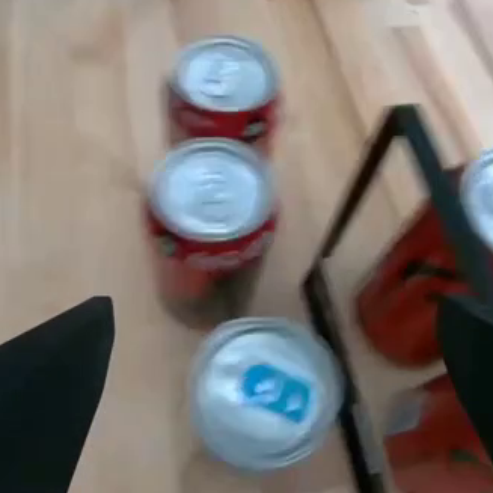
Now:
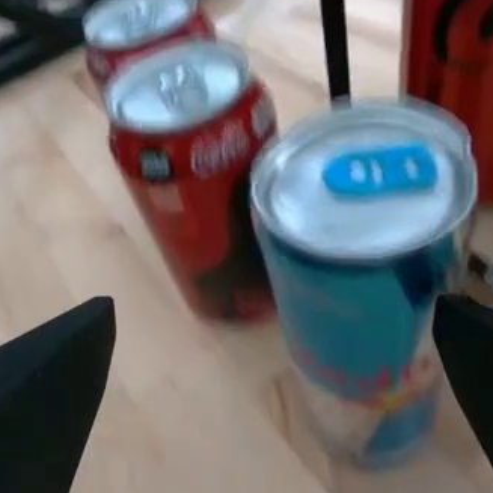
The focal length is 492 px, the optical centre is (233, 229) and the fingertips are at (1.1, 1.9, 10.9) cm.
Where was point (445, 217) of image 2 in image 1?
[290, 449]
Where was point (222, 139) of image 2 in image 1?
[217, 256]
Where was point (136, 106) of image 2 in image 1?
[178, 180]
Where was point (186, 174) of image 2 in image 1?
[183, 260]
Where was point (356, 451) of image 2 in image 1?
[210, 454]
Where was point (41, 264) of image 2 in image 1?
[70, 174]
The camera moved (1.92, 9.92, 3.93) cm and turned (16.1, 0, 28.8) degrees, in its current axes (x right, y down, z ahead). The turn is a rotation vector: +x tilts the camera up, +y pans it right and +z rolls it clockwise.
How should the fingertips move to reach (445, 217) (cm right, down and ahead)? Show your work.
Same point in image 1: (290, 449)
Lens distortion: small
Corrected for the turn = (290, 449) rotated by (-16.1, 0, -28.8) degrees = (454, 568)
Shift in y = 568 - 217 = 351 px
Pixels from centre = 568 - 229 = 339 px
Depth = (focal length · move down - pixels from centre · move ahead) / shift = (492 · 9.92 - 339 · 3.93) / 351 = (4880.64 - 1332.27) / 351 = 3548.37 / 351 = 10.1 cm
Right of the camera = (x - centre x) · depth / focal length = (445 - 233) · 10.1 / 492 = 4.4 cm
Down from the camera = (y - centre y) · depth / focal length = (217 - 229) · 10.1 / 492 = -0.2 cm
From the fingertips = (right, down, depth) - fingertips = (4.4, -0.2, 10.1) - (1.1, 1.9, 10.9) = (3.3, -2.1, -0.8) cm
Is that point where the fingertips would close? no
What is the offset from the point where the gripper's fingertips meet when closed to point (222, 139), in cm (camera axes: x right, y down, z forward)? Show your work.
Same point in image 1: (217, 256)
Lens distortion: small
Corrected for the turn = (217, 256) rotated by (-16.1, 0, -28.8) degrees = (268, 399)
Shift in y = 399 - 139 = 260 px
Pixels from centre = 399 - 229 = 170 px
Depth = (focal length · move down - pixels from centre · move ahead) / shift = (492 · 9.92 - 170 · 3.93) / 260 = (4880.64 - 668.1) / 260 = 4212.54 / 260 = 16.2 cm
Right of the camera = (x - centre x) · depth / focal length = (222 - 233) · 16.2 / 492 = -0.4 cm
Down from the camera = (y - centre y) · depth / focal length = (139 - 229) · 16.2 / 492 = -3.0 cm
From the fingertips = (right, down, depth) - fingertips = (-0.4, -3.0, 16.2) - (1.1, 1.9, 10.9) = (-1.5, -4.9, 5.3) cm
Is that point where the fingertips would close? no
